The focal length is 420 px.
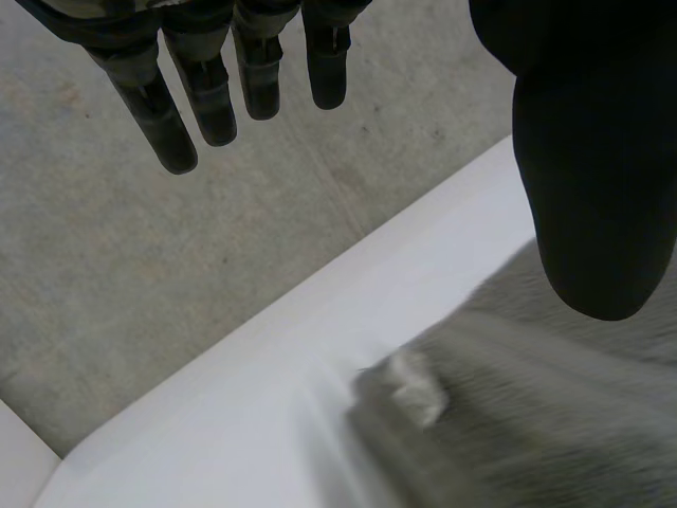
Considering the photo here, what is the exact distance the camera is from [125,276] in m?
0.612

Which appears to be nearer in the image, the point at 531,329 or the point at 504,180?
the point at 531,329

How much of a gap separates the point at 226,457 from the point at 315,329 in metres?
0.169

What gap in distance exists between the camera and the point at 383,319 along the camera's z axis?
38.4cm

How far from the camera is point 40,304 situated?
23.01 inches

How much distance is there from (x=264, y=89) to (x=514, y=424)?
187 millimetres

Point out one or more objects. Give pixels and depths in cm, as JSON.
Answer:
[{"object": "towel", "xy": [550, 414], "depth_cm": 19.3}]

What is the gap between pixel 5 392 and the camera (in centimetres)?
58.3

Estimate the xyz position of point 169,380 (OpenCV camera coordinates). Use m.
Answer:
(-0.255, 0.185, 0.621)

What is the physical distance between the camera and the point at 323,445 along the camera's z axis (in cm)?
26.9

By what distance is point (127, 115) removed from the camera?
59.1 centimetres

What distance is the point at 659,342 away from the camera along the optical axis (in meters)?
0.194

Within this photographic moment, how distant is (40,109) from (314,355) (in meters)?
0.510

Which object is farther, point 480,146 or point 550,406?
point 480,146

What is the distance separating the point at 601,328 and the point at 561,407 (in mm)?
57

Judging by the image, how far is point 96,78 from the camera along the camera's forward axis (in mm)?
575

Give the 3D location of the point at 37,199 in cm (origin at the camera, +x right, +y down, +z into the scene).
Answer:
(-41.8, -8.1, 57.0)

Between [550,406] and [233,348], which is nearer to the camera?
[550,406]
